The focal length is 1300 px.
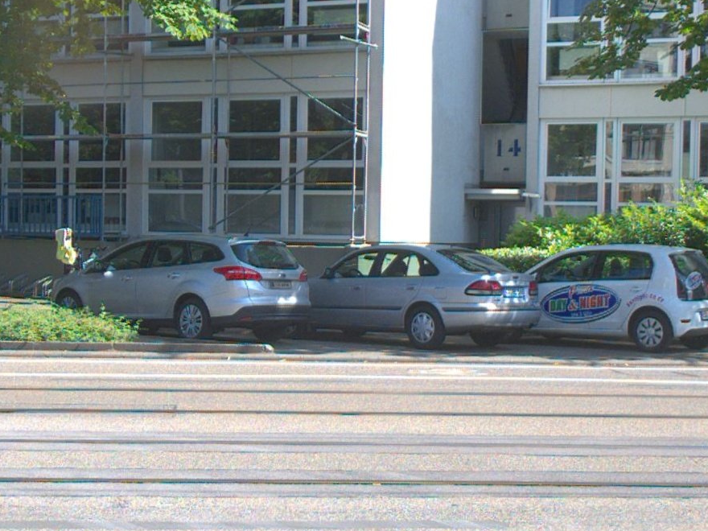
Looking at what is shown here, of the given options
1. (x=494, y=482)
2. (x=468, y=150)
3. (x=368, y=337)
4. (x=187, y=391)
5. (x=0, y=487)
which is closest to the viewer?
(x=0, y=487)

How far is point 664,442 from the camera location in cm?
999

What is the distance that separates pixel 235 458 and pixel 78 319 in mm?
8771

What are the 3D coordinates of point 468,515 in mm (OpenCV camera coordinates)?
(645, 1340, 7353)

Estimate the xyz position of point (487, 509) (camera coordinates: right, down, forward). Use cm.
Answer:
(76, 133, 746)

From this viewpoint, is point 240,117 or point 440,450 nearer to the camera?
point 440,450

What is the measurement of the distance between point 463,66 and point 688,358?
52.5ft

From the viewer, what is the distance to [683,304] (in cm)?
1834

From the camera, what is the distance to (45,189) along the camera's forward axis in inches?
1142

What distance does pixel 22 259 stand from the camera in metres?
27.3

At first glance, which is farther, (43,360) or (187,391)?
(43,360)

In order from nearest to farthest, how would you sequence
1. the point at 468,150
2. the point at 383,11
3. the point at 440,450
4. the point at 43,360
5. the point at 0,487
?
the point at 0,487 → the point at 440,450 → the point at 43,360 → the point at 383,11 → the point at 468,150

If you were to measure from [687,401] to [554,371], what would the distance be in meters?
2.90

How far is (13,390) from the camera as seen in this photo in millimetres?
12165

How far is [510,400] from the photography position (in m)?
12.2

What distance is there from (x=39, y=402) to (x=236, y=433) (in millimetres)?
2494

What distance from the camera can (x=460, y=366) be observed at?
1569 centimetres

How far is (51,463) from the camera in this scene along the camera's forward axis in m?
8.38

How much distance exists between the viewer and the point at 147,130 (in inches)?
1109

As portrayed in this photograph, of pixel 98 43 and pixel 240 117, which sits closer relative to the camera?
pixel 98 43

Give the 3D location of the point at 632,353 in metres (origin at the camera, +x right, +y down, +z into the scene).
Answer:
(3.80, 1.15, 17.98)

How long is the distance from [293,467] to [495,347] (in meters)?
10.6

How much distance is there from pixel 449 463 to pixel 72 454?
2.57m
